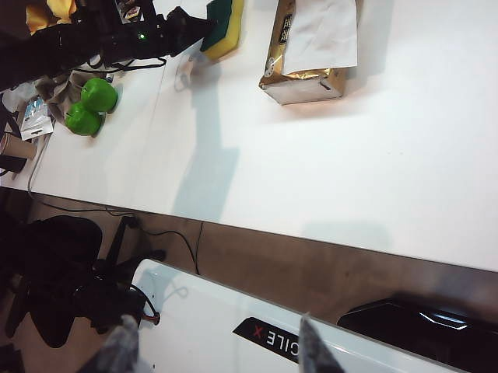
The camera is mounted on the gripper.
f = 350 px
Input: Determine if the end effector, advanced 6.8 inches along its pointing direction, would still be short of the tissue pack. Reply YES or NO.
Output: YES
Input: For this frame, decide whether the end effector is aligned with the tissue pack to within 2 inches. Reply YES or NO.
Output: NO
